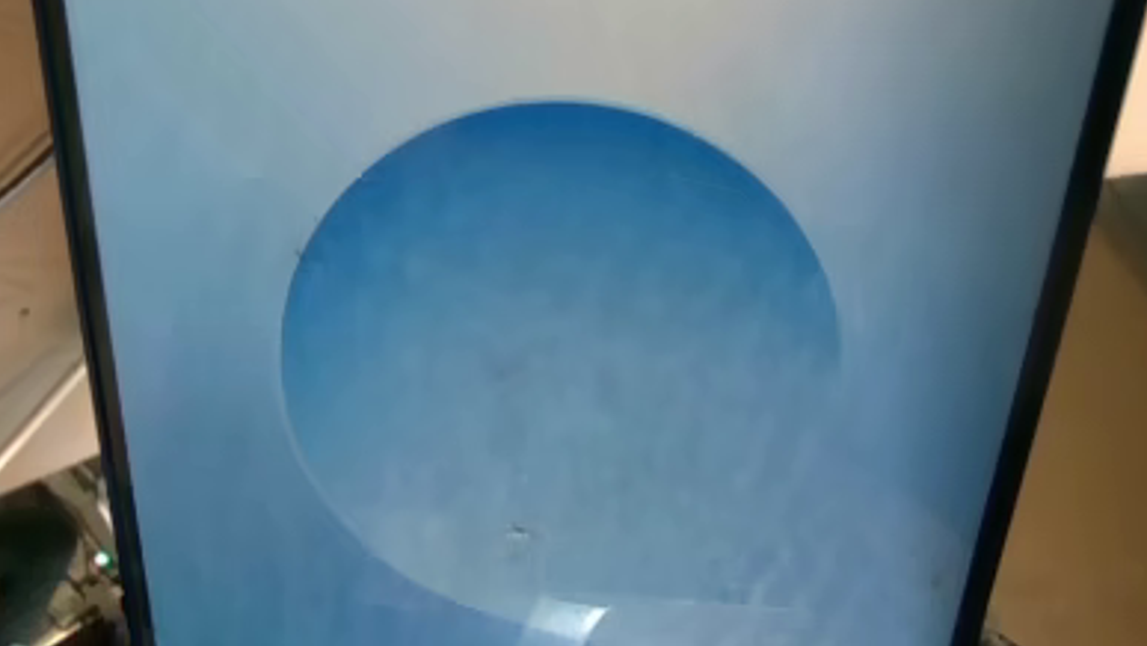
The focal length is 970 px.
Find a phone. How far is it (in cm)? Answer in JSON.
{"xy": [588, 99], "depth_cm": 6.7}
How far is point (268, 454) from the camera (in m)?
0.076
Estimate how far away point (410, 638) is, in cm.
8.2
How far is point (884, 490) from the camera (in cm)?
7.7
